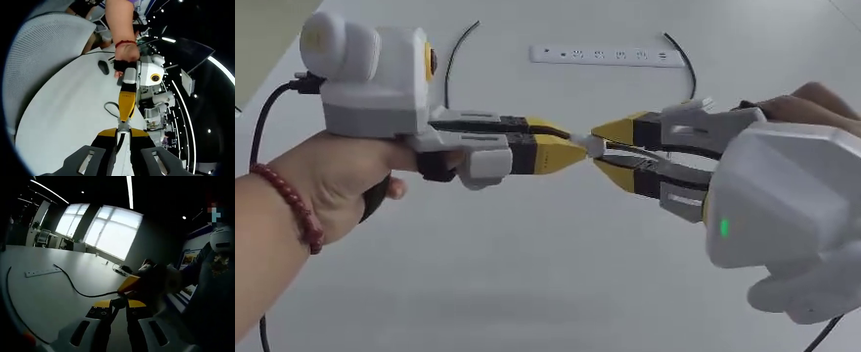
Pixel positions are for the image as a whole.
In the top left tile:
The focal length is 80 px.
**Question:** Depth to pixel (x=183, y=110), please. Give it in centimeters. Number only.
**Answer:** 365.2

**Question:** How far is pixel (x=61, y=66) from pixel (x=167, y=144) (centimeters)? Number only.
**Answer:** 365.0

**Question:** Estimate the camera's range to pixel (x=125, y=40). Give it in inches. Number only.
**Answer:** 7.6

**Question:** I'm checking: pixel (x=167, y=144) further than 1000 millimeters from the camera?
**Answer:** yes

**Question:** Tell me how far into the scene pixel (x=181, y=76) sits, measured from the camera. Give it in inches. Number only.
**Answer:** 101.9

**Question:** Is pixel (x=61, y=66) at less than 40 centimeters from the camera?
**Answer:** yes

